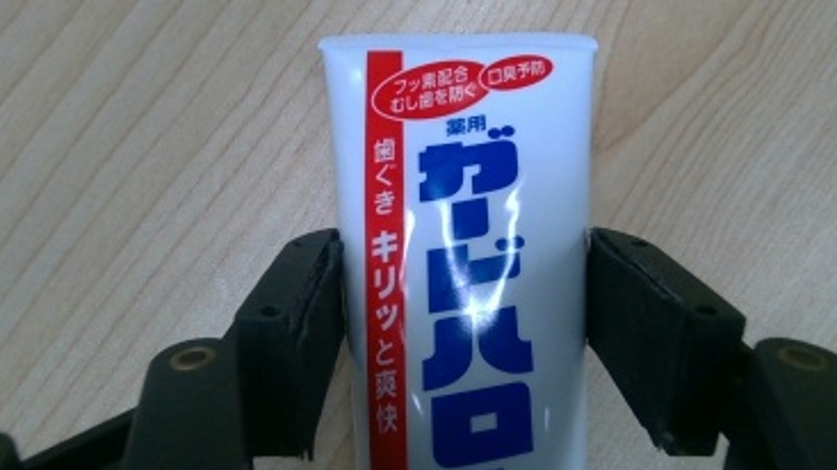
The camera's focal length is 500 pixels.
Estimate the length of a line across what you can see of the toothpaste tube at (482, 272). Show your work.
Actual span: about 4.1 cm
Edge pixels: (347, 272), (582, 272)
Span in the image = 582 - 347 = 235 px
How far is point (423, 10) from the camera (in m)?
0.117
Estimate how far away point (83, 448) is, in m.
0.061
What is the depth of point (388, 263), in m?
0.094
